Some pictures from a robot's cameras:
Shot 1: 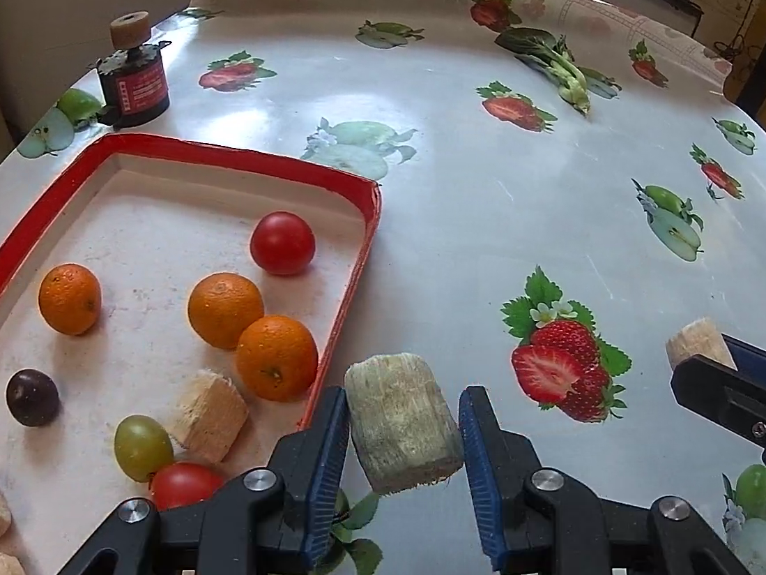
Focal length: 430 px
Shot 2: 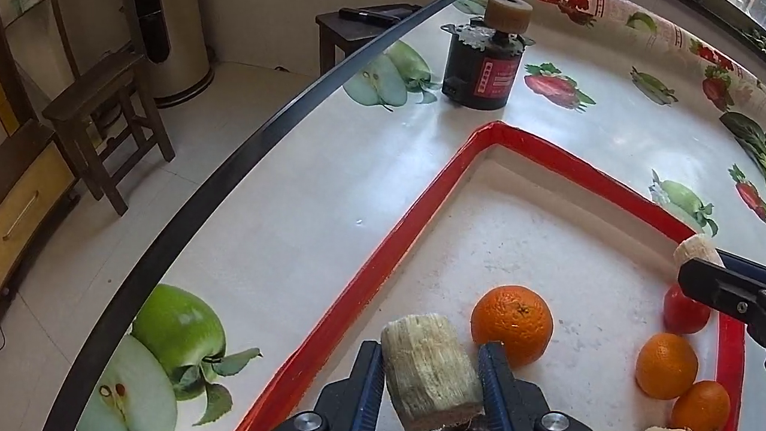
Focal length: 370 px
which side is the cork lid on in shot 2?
right
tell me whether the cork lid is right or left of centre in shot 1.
left
